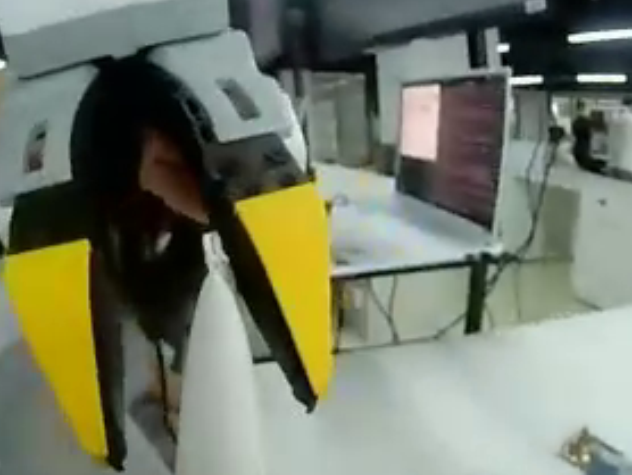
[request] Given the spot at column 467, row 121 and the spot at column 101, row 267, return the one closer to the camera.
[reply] Of the spot at column 467, row 121 and the spot at column 101, row 267, nearest the camera position is the spot at column 101, row 267.
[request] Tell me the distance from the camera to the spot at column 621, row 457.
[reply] The scene depth at the spot at column 621, row 457 is 37.8 centimeters.
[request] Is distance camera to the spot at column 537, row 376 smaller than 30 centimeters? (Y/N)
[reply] N
